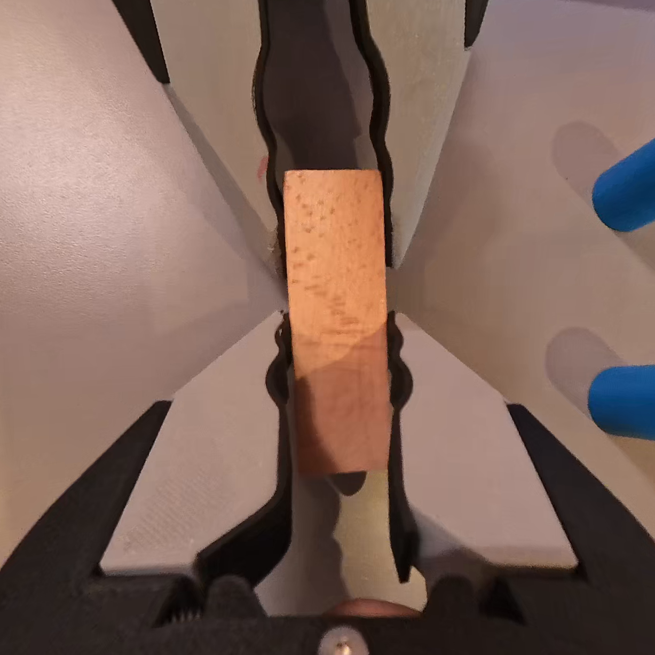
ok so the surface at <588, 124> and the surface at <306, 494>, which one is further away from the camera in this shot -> the surface at <588, 124>
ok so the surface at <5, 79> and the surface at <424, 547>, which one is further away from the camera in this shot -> the surface at <5, 79>
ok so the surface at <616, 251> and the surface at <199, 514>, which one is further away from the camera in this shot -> the surface at <616, 251>
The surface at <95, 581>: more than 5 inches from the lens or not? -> no
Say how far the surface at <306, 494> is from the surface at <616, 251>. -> about 6.6 inches
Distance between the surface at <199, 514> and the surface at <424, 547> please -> about 1.5 inches
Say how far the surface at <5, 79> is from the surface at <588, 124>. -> about 9.3 inches
